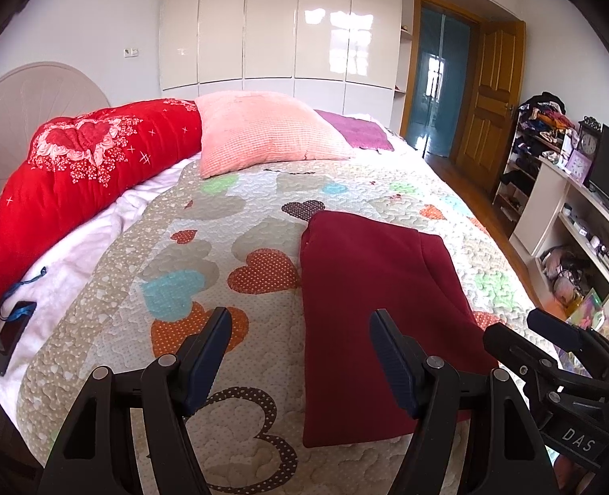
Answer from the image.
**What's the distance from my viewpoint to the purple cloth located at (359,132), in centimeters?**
Seen from the camera, the purple cloth located at (359,132) lies at a depth of 81.4 cm.

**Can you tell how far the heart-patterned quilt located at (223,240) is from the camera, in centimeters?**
From the lens, the heart-patterned quilt located at (223,240) is about 36.3 cm away.

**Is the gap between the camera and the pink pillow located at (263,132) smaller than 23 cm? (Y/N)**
N

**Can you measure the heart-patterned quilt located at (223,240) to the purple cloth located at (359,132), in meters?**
From the heart-patterned quilt located at (223,240) to the purple cloth located at (359,132) it is 0.688 m.

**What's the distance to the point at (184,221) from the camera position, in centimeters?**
From the lens, the point at (184,221) is about 39.6 cm away.

